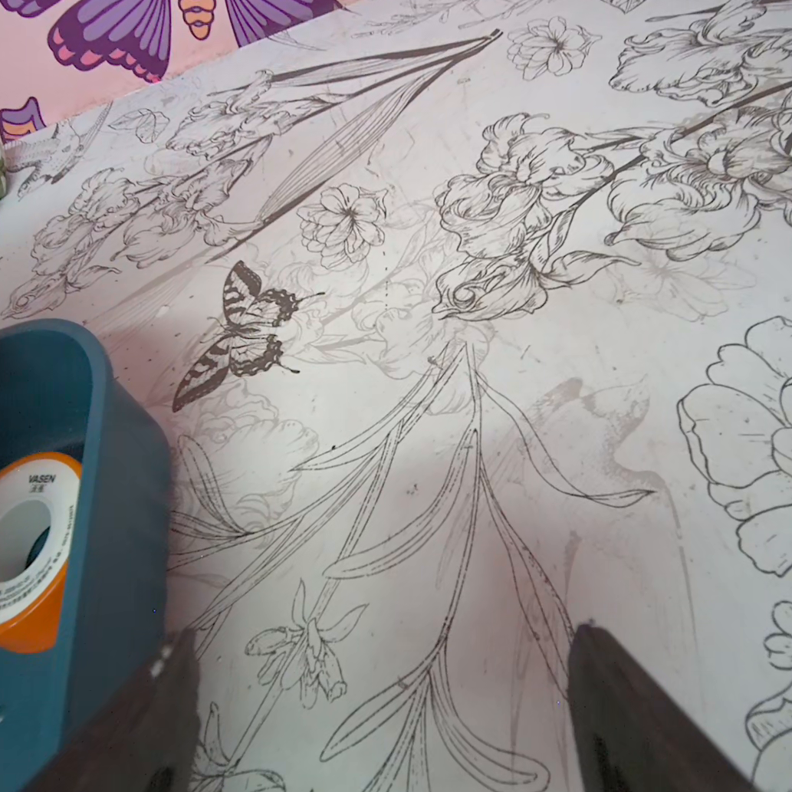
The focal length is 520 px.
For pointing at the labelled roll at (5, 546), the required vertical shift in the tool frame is down.
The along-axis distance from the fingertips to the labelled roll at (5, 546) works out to 10 centimeters.
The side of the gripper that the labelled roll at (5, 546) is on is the left.
